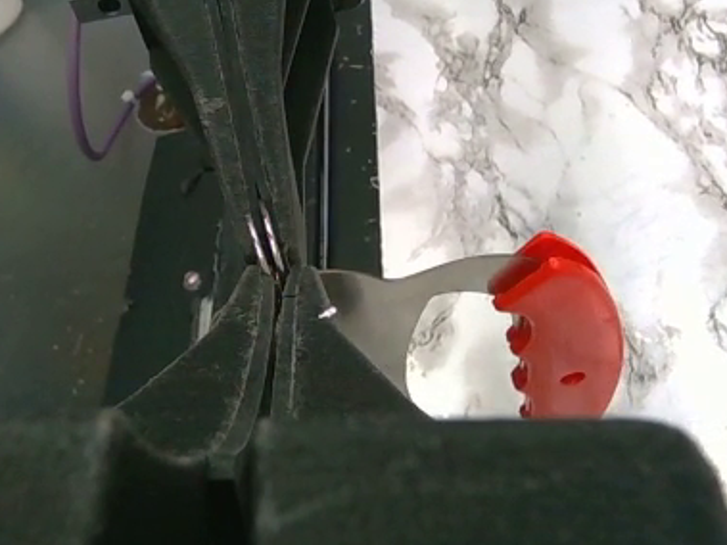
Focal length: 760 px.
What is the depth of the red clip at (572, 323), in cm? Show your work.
Physical span ≈ 2.4 cm
Edge pixels: (510, 339), (616, 312)
Span in the image = √((616 - 510)² + (339 - 312)²) = 109 px
Depth = focal length · physical span / span in the image = 760 · 2.4 / 109 = 16.7 cm
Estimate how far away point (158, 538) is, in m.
0.048
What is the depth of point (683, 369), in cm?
31.3
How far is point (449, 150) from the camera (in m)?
0.438
